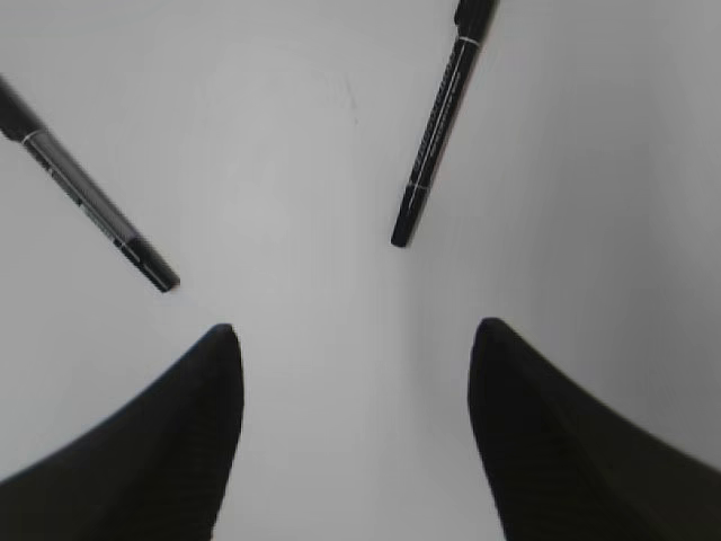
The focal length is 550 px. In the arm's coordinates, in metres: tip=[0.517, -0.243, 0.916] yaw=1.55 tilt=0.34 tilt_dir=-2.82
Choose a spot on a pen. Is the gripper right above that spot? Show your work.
Pen: pixel (20, 124)
Going straight down, the gripper lands at: (384, 274)
Error right in the image ≈ -0.159 m
Error up in the image ≈ 0.067 m
Image right, in the arm's axes = (cos(yaw), sin(yaw)) = (cos(1.55), sin(1.55)) = (0.021, 1.000)
Image up, in the arm's axes = (-sin(yaw), cos(yaw)) = (-1.000, 0.021)
Move = error right × image right + error up × image up = -0.159 × (0.021, 1.000) + 0.067 × (-1.000, 0.021) = (-0.070, -0.158) m
Goal = tip + move = (0.517, -0.243) + (-0.070, -0.158) = (0.447, -0.401) m
Distance to move = √((-0.070)² + (-0.158)²) = 0.173 m
Lined up (within 0.02 m)? 0.173 ≥ 0.02, so no
